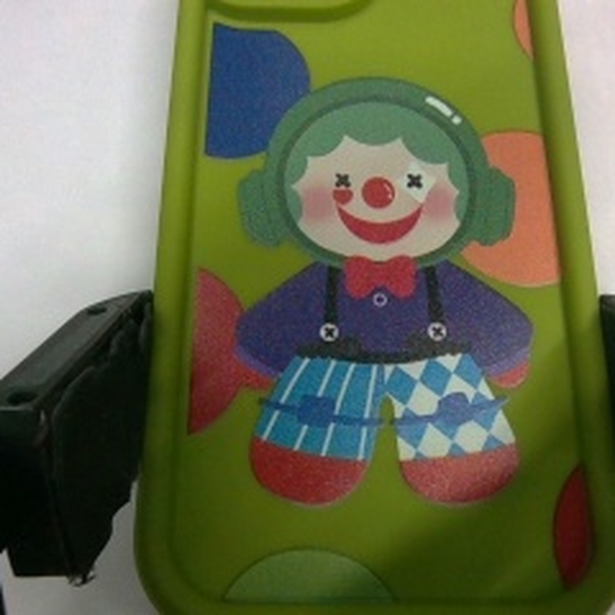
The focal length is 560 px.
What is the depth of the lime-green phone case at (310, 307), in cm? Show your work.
Physical span ≈ 6.8 cm
Endpoints: (155, 307), (595, 307)
Span in pixels = 595 - 155 = 440 px
Distance from the camera = focal length · physical span / span in pixels = 560 · 6.8 / 440 = 8.7 cm
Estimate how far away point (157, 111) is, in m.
0.121
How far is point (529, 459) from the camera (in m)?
0.080
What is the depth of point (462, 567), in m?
0.076
